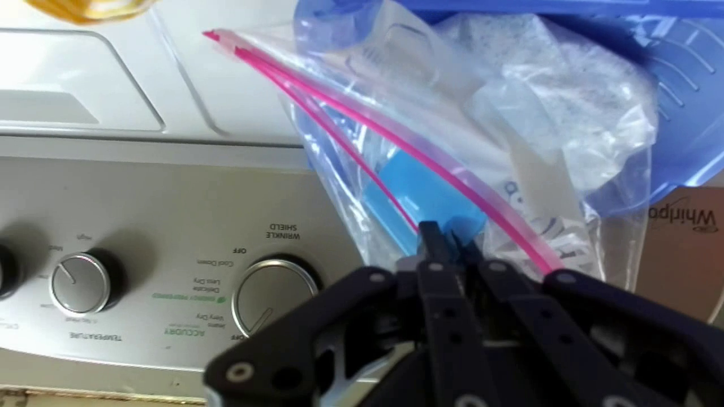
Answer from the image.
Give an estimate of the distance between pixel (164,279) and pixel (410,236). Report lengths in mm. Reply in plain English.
Somewhere around 251 mm.

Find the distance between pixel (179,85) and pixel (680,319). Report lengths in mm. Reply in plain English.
Roughly 305 mm.

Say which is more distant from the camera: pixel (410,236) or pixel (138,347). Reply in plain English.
Pixel (138,347), it's more distant.

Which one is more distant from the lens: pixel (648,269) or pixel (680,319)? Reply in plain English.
Pixel (648,269) is further away.

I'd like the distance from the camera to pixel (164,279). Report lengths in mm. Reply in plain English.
About 342 mm from the camera.

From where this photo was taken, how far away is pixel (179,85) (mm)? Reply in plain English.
It's 294 mm away.

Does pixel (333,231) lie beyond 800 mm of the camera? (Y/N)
N

